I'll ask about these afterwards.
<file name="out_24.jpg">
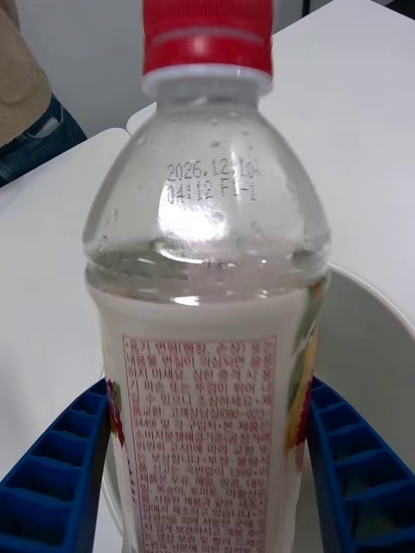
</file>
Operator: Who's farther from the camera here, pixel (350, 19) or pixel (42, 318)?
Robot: pixel (350, 19)
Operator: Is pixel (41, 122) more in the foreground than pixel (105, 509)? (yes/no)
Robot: no
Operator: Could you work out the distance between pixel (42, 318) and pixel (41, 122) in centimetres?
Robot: ~38.1 cm
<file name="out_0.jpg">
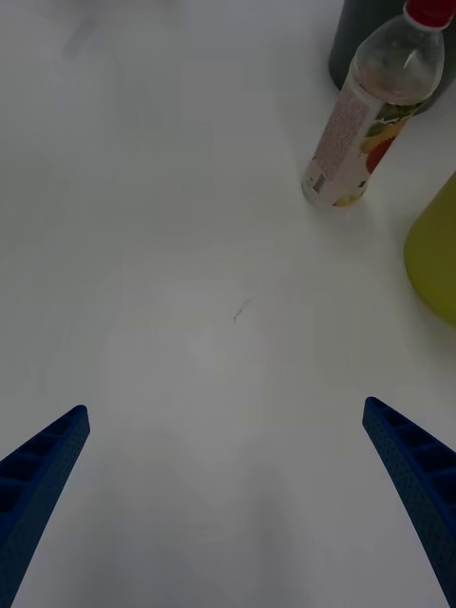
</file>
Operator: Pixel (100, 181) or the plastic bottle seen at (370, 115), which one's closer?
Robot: the plastic bottle seen at (370, 115)
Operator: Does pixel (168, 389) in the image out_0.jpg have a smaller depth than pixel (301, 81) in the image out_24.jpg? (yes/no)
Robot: yes
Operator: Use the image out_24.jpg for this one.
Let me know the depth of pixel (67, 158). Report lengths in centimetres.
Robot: ~65.7 cm
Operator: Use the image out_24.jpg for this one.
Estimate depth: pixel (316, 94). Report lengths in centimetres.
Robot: ~62.6 cm
